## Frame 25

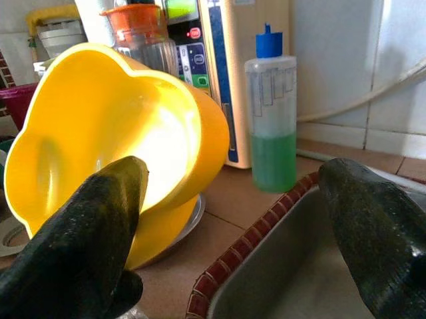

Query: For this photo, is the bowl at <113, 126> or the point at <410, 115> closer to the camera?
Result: The bowl at <113, 126> is the nearer one.
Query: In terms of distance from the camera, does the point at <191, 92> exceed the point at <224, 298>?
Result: Nope
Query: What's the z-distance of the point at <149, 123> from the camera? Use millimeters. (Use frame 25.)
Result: I'd say 153 mm.
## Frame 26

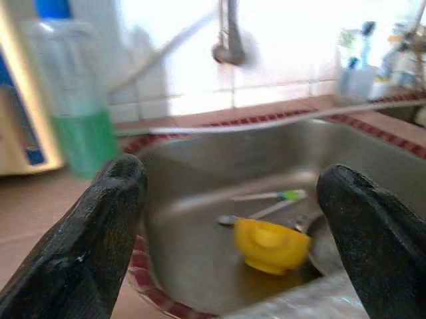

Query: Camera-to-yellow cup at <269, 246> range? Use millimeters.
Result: I'd say 340 mm.
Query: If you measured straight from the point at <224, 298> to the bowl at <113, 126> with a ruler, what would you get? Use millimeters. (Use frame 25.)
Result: I'd say 190 mm.
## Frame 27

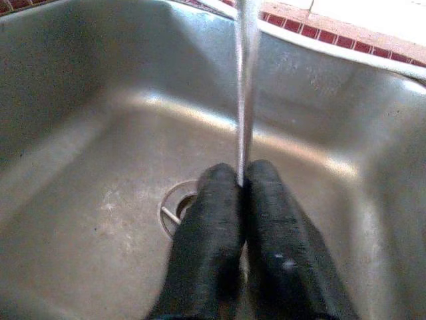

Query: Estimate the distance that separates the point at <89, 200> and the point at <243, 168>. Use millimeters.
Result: It's about 234 mm.
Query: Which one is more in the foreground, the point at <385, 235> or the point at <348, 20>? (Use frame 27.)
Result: The point at <385, 235> is closest.
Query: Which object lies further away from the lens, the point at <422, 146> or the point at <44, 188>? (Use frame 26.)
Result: The point at <422, 146> is further.
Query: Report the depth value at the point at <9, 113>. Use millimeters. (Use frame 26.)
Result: It's 265 mm away.
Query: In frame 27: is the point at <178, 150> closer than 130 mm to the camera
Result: Nope
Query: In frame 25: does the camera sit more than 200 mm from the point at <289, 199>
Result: Yep
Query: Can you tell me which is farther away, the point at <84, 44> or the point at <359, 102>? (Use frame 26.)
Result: The point at <359, 102> lies farther out.
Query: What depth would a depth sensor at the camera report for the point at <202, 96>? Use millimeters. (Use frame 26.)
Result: About 514 mm from the camera.
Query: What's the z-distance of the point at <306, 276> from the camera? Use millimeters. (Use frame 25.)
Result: About 373 mm from the camera.
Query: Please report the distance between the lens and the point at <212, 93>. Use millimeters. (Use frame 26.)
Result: 520 mm, roughly.
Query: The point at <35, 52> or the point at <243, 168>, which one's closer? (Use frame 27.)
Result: The point at <243, 168> is closest.
